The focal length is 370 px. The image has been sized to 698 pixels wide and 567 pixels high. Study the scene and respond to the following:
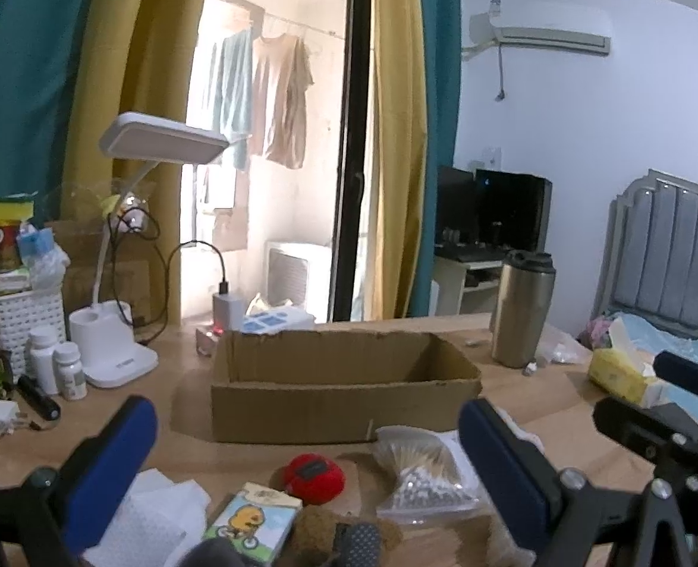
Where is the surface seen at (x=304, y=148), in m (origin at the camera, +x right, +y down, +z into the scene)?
(-0.211, -0.682, 1.748)

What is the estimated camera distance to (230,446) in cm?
30.6

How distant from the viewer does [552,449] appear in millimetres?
324

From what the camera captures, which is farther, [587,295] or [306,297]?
[306,297]

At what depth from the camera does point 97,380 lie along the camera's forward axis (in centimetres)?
34.0

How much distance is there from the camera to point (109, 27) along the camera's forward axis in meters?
0.416

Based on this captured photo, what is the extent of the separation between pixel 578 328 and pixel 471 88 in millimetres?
1693

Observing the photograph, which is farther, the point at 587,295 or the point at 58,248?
the point at 587,295

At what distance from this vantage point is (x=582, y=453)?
0.313 metres

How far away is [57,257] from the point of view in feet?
1.098

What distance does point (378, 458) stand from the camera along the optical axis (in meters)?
0.298

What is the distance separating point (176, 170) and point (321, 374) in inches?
17.09

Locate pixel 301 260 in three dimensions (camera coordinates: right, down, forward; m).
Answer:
(-0.339, -0.166, 2.612)

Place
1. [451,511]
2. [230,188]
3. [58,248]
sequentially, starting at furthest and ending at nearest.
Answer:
[230,188] → [58,248] → [451,511]

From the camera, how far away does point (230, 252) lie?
2574 millimetres

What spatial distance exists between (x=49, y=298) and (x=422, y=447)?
1.432 ft

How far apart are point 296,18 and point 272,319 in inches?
74.15

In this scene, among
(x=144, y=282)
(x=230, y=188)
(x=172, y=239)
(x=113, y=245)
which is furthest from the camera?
(x=230, y=188)

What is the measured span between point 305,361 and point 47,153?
587 millimetres

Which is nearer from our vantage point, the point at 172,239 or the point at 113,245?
the point at 113,245

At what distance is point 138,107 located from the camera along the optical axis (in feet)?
1.722

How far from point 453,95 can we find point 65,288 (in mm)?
1857

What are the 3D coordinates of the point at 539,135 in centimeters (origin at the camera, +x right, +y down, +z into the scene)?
(121.7, -92.2, 193.3)
